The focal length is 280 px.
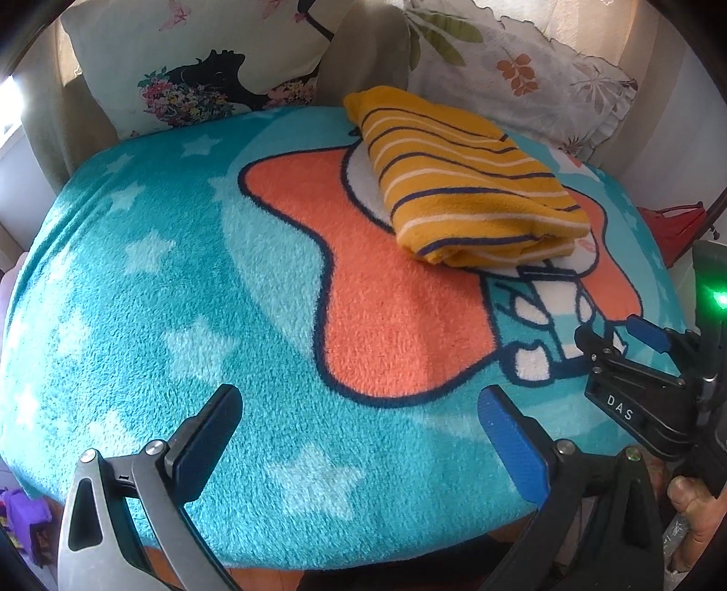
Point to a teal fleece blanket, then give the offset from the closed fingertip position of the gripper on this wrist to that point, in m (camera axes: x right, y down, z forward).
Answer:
[181, 291], offset (-0.140, -0.045, 0.055)

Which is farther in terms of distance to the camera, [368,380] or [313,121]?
[313,121]

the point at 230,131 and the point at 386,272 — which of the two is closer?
the point at 386,272

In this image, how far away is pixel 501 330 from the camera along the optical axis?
0.203m

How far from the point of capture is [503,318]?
209 millimetres

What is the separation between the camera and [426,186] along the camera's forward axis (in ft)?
0.596

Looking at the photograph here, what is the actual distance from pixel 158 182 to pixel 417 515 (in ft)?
1.294

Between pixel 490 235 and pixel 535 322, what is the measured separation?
94 mm

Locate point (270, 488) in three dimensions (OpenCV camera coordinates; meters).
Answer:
(-0.055, 0.111, 0.136)

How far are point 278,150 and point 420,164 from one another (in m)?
0.175

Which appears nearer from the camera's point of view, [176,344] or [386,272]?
[176,344]

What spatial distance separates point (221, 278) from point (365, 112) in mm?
211

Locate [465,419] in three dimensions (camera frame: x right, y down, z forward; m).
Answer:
(0.070, 0.078, 0.168)

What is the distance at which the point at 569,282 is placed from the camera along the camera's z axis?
24.0cm

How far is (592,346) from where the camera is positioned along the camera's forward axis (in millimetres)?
147

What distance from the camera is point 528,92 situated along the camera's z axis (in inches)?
11.22

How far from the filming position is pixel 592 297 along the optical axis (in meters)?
0.236

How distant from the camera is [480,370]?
0.610 ft
